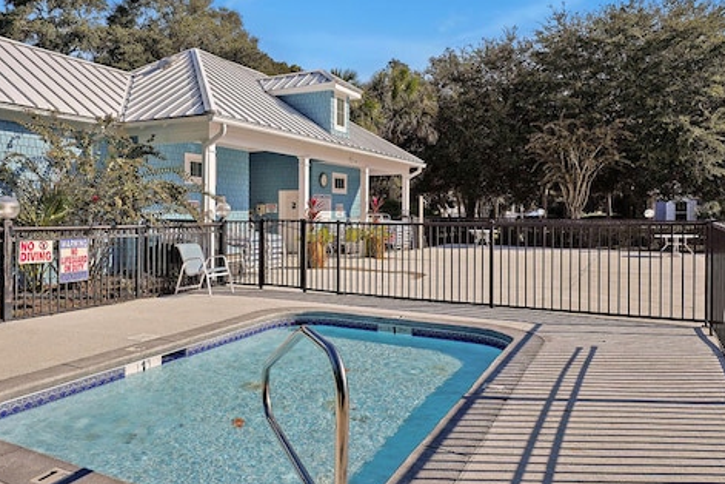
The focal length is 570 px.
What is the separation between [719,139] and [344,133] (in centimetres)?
1514

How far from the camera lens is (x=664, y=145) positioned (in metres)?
22.9

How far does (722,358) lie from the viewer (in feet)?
17.5

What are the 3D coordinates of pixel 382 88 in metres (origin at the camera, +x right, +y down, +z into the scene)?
(0.93, -7.34, 27.16)

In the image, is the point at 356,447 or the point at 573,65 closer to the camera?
the point at 356,447

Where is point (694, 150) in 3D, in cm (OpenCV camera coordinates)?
(1253, -349, 2234)

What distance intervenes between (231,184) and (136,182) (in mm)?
5398

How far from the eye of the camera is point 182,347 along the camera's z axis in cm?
574

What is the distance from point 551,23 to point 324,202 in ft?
50.5

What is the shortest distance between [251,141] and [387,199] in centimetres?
1699

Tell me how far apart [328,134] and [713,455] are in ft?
45.3

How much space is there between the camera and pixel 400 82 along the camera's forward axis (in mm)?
26262

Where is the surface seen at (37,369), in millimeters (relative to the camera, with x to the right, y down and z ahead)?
(-2702, 1056, 4581)

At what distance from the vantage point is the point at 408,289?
10.1 m

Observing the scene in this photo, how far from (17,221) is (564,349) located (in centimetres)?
773

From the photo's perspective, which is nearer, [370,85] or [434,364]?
[434,364]

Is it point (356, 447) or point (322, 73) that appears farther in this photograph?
point (322, 73)

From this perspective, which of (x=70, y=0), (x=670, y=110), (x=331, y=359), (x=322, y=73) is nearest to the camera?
(x=331, y=359)

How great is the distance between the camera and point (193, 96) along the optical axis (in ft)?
39.0

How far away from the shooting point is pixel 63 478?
2.72 meters

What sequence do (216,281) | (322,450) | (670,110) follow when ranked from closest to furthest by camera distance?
(322,450) < (216,281) < (670,110)

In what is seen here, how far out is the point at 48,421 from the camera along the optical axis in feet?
13.3

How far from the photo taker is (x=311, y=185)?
57.6 ft
